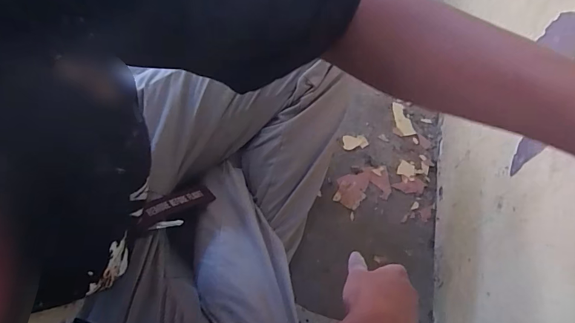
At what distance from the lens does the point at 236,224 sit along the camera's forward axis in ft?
1.763

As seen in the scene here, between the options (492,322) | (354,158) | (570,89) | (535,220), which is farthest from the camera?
(354,158)

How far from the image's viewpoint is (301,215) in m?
0.617

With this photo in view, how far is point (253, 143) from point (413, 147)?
0.364m

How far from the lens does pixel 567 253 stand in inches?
14.44

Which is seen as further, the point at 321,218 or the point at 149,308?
the point at 321,218

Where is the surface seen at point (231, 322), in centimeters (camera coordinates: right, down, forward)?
(-6.5, 18.7, 44.1)

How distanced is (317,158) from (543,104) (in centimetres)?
39.8

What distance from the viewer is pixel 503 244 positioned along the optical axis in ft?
1.580

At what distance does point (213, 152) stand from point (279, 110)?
0.128m

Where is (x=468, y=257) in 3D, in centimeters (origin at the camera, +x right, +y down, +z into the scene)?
(27.0, 14.3, 56.4)

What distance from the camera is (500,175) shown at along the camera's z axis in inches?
20.14

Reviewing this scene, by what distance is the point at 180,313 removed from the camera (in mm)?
445

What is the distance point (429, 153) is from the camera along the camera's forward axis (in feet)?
2.566

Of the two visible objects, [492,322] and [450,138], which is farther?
[450,138]

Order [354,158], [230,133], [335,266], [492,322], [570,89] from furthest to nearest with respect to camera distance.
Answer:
[354,158] → [335,266] → [230,133] → [492,322] → [570,89]

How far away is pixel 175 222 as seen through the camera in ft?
1.717

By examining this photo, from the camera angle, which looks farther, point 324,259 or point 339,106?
point 324,259

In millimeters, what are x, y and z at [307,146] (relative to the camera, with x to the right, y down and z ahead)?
(32, -24, 595)

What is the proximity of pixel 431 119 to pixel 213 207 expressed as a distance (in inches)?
20.28

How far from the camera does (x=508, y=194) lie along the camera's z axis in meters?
0.490

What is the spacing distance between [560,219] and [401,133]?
438 mm

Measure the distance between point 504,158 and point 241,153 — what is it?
383mm
